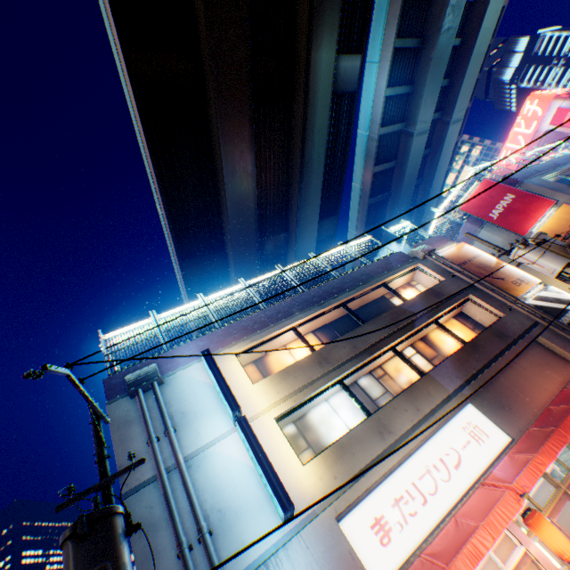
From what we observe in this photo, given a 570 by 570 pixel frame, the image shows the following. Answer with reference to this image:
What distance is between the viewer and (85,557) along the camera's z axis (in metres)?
3.96

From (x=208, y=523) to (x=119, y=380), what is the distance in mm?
5518

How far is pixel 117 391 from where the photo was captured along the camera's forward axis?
9.72 metres

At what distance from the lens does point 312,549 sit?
6781mm

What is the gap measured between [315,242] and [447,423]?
883 inches

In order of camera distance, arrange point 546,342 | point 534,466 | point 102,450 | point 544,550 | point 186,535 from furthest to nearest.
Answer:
point 546,342 > point 544,550 > point 534,466 > point 186,535 > point 102,450

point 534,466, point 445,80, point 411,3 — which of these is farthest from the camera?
point 445,80

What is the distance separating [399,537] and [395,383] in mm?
5043

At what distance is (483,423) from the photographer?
9.38m

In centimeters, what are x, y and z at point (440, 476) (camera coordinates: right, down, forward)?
(447, 549, 820)

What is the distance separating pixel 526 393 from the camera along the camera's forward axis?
33.8ft

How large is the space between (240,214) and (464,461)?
792 inches

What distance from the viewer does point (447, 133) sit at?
29781mm

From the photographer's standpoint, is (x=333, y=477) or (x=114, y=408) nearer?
(x=333, y=477)

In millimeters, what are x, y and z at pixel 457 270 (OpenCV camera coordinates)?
(9316, -794, 15406)

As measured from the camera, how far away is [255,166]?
21.2 metres

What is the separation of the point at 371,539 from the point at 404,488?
1589 millimetres

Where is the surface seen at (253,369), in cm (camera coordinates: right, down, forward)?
(-129, 344, 1165)

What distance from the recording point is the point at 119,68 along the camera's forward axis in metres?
16.8

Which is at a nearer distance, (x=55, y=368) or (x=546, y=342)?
(x=55, y=368)

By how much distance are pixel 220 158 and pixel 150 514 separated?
1923 centimetres

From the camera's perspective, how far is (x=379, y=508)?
24.9 ft

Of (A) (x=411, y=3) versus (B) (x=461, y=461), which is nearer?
(B) (x=461, y=461)
